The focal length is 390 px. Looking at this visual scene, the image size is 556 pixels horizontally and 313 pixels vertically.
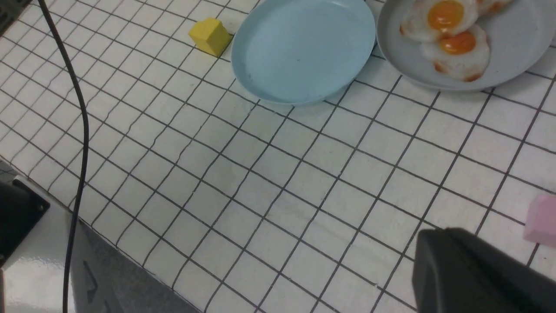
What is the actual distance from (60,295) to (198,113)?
27.4 cm

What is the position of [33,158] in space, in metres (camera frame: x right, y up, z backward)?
(-0.361, 0.008, -0.565)

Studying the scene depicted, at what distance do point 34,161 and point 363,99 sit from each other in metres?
0.464

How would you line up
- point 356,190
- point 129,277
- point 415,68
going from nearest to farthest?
1. point 356,190
2. point 415,68
3. point 129,277

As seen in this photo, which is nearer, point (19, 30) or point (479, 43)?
point (479, 43)

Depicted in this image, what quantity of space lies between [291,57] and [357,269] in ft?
0.914

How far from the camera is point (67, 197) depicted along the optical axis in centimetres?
51.9

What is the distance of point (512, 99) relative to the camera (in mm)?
417

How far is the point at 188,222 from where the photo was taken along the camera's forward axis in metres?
0.457

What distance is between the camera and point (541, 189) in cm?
37.4

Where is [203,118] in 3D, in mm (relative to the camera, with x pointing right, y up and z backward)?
(-109, 60, -514)

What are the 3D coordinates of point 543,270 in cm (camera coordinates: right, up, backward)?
(22.5, -9.4, -34.6)

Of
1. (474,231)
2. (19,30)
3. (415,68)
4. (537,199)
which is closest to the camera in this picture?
(537,199)

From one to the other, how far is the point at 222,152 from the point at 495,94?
31.4cm

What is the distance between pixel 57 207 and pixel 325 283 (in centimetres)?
35.9

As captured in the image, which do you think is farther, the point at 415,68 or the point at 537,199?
the point at 415,68

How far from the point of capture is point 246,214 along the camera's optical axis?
44.1 cm

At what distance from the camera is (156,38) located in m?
0.602

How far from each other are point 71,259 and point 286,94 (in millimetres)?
338

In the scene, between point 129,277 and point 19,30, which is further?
point 19,30

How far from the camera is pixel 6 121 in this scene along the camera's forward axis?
616mm

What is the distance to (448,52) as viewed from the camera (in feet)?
1.473

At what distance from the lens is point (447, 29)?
45.3 cm
